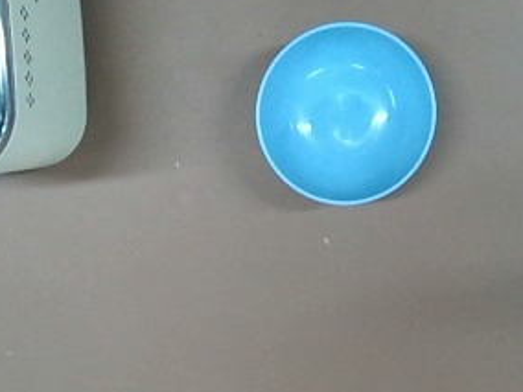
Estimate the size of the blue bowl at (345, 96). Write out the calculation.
Physical size ~ 13.6 cm
Edge pixels: (346, 23), (346, 203)
Size in pixels = 203 - 23 = 180 px
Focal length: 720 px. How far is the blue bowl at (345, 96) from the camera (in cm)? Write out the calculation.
Distance from the camera = focal length * physical size / size in pixels = 720 * 13.6 / 180 = 54.4 cm
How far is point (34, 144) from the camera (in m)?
0.479
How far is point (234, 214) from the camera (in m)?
0.607
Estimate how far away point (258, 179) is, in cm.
60.2
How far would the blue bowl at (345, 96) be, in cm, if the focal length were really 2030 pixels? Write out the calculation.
Distance from the camera = focal length * physical size / size in pixels = 2030 * 13.6 / 180 = 153.4 cm
